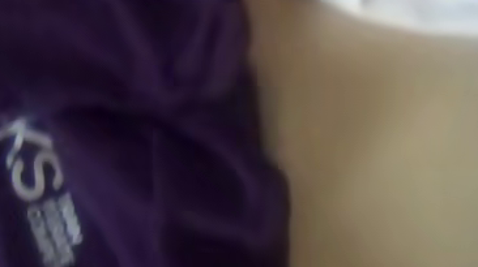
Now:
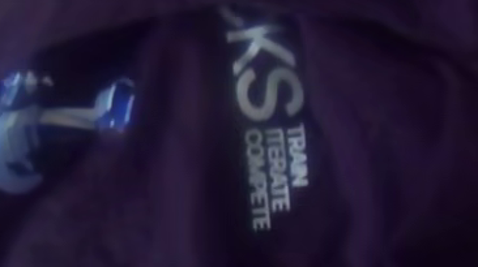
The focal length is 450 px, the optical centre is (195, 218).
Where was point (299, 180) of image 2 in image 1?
[76, 238]
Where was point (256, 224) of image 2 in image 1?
out of view
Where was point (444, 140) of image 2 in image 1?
[159, 191]
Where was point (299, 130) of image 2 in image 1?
[66, 199]
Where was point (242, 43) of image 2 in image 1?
[9, 139]
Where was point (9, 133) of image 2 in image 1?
out of view
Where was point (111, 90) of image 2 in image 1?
out of view
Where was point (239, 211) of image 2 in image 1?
out of view
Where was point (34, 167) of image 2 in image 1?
out of view
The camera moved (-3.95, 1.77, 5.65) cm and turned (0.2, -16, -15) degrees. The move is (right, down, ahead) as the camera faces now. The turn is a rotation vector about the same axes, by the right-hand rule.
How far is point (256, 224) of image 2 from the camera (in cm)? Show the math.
In image 1: out of view, so can't triangulate
Depth ≈ 18.0 cm
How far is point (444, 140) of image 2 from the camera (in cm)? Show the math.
In image 1: (159, 191)
Lens distortion: too large to triangulate
Depth ≈ 12.4 cm
